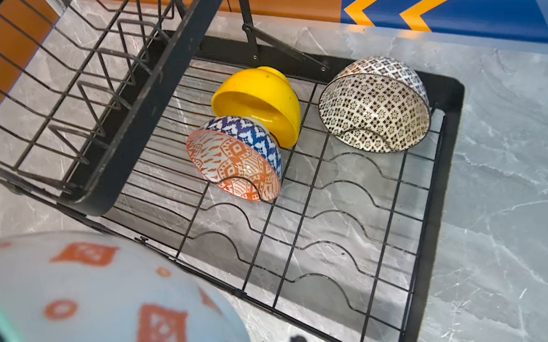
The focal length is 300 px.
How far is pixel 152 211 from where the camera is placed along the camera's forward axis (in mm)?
400

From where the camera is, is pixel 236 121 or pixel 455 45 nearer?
pixel 236 121

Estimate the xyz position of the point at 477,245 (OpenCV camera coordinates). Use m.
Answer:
(0.217, 0.075, 0.338)

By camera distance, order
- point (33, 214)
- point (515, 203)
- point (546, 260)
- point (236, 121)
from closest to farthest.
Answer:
point (236, 121)
point (546, 260)
point (515, 203)
point (33, 214)

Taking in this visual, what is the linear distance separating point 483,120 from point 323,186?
0.21m

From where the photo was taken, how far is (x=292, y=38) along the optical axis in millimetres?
493

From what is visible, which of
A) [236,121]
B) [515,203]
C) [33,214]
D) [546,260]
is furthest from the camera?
[33,214]

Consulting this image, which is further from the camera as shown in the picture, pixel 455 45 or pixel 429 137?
pixel 455 45

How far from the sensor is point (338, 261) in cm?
34.0

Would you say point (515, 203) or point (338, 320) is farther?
point (515, 203)

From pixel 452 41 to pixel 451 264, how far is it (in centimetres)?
29.8

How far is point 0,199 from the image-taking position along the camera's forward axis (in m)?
0.45

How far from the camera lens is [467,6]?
1.442 ft

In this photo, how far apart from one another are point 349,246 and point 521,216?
0.18 m

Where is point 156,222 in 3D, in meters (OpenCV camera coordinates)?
(-0.160, 0.066, 0.392)

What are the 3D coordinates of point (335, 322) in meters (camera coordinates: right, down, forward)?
(0.064, 0.151, 0.321)

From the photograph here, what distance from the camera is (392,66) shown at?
30.2cm

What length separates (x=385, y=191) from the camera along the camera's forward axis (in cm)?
35.8

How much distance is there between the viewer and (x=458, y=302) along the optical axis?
0.32 meters

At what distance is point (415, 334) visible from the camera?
10.02 inches

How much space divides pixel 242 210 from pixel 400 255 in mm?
187

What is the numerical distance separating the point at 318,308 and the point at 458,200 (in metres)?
0.20

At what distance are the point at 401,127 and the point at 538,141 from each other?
0.568 ft
